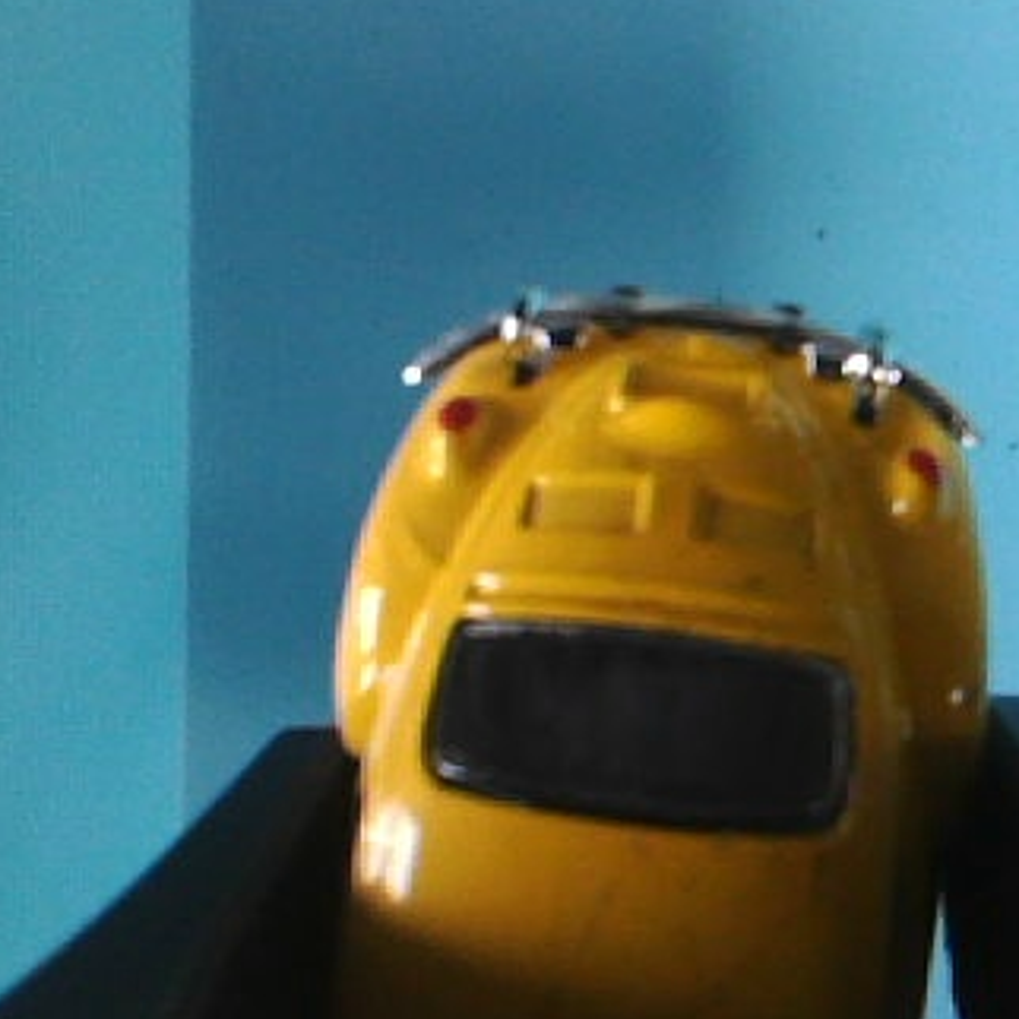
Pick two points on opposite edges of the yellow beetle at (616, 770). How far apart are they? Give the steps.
Real size ≈ 4.1 cm
Edges: (363, 766), (964, 777)
Size in the image = √((964 − 363)² + (777 − 766)²) = 601 px
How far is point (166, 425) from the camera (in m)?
0.265
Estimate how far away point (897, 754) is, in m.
0.095
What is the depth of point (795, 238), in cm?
26.1
